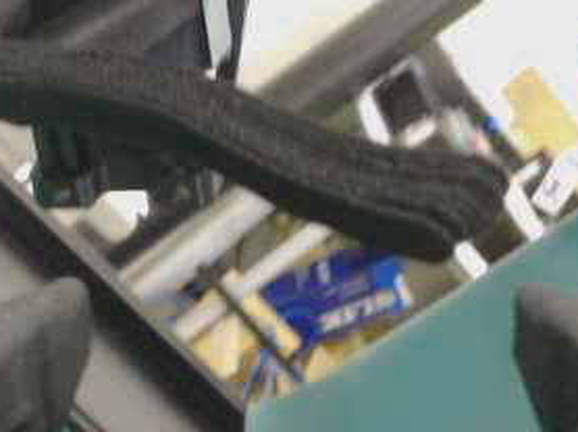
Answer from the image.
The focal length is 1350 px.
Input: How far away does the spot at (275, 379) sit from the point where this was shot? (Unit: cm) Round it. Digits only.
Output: 301
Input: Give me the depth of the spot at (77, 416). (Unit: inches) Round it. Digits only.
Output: 28
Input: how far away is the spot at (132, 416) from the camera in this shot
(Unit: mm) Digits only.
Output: 794
